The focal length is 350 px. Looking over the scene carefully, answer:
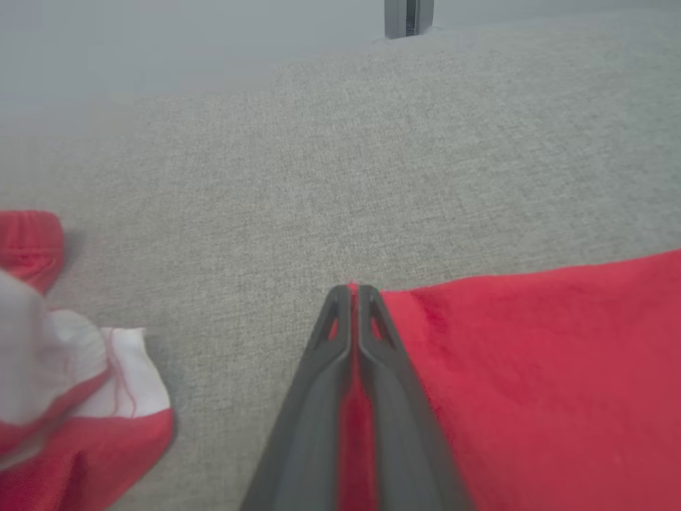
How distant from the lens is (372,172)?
15.2 centimetres

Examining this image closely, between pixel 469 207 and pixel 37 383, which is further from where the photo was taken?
pixel 469 207

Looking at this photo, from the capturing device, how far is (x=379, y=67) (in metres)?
0.213

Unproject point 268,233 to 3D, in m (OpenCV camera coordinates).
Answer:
(-0.028, -0.009, 0.141)

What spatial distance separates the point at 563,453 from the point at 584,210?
0.086 metres

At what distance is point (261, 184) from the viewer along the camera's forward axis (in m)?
0.158

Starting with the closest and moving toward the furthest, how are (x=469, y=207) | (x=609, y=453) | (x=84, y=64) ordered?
(x=609, y=453) < (x=469, y=207) < (x=84, y=64)

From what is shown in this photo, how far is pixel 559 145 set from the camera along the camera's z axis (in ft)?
0.479

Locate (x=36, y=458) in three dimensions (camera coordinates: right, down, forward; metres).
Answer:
(-0.077, 0.051, 0.090)

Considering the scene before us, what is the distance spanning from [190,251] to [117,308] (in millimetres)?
32

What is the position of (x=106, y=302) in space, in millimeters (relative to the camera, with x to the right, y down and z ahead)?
(-86, 17, 133)

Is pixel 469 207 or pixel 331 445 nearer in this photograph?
pixel 331 445

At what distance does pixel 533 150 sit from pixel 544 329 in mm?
85

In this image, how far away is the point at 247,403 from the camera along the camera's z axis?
0.345ft

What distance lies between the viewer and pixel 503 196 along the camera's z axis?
133 millimetres

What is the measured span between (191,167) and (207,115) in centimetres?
5.0

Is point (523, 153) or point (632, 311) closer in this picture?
point (632, 311)

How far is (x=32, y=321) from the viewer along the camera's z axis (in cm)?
7.5

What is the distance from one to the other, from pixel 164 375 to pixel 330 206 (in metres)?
0.083

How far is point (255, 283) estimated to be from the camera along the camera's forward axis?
12.8cm

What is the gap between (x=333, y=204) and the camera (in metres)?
0.145

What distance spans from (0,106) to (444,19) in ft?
2.055

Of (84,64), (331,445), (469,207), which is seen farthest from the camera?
(84,64)
